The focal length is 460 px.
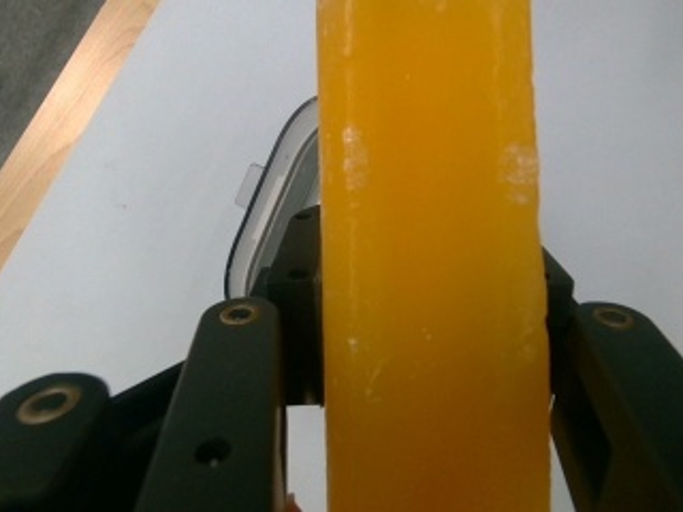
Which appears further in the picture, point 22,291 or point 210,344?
point 22,291

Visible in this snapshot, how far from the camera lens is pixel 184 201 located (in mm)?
284

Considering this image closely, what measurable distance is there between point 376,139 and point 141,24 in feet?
1.12

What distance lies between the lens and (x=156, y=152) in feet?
0.97

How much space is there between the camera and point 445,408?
7.1 cm

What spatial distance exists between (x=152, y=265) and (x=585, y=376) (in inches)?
10.11

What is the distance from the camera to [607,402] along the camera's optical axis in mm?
61

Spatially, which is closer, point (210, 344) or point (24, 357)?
point (210, 344)

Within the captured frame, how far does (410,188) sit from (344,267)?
0.02 metres

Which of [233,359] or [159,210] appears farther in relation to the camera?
[159,210]

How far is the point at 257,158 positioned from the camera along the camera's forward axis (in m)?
0.28

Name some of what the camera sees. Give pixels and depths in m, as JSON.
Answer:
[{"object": "orange block", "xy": [430, 257], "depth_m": 0.072}]

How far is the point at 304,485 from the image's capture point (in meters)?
0.23

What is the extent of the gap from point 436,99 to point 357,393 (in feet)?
0.16

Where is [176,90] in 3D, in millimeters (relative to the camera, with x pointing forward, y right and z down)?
(303, -106, -106)

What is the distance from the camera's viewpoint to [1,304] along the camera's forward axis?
291 millimetres

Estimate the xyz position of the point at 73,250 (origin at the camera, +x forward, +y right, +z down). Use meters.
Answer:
(0.290, -0.162, -0.003)

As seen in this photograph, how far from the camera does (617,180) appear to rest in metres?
0.24
